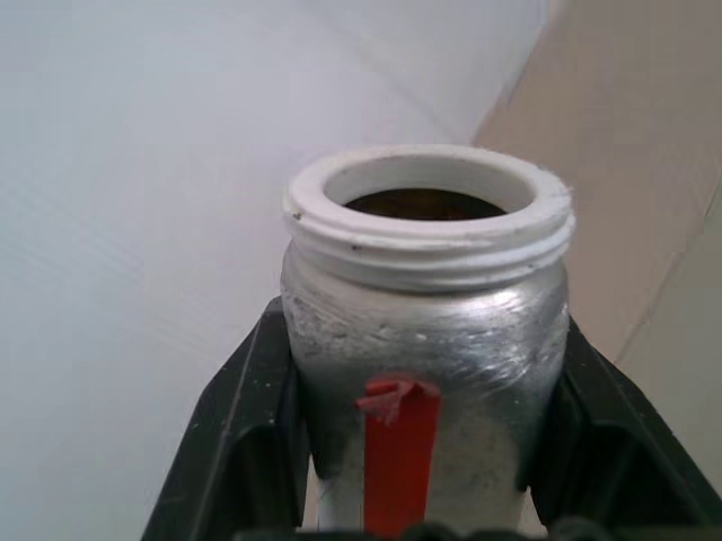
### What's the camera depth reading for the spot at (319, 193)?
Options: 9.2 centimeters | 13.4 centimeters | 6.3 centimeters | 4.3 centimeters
6.3 centimeters

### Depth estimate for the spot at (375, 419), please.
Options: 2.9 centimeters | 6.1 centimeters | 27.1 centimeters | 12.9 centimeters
6.1 centimeters

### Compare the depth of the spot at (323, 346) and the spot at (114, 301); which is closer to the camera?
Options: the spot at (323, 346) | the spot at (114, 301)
the spot at (323, 346)

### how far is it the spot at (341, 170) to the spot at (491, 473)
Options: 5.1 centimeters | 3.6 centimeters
5.1 centimeters

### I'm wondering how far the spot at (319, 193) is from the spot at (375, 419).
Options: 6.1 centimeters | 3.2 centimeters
3.2 centimeters

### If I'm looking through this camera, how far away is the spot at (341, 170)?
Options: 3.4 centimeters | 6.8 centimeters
6.8 centimeters

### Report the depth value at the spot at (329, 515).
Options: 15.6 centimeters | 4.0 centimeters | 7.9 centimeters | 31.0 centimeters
7.9 centimeters

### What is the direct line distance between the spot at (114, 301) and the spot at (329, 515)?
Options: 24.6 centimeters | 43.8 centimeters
43.8 centimeters

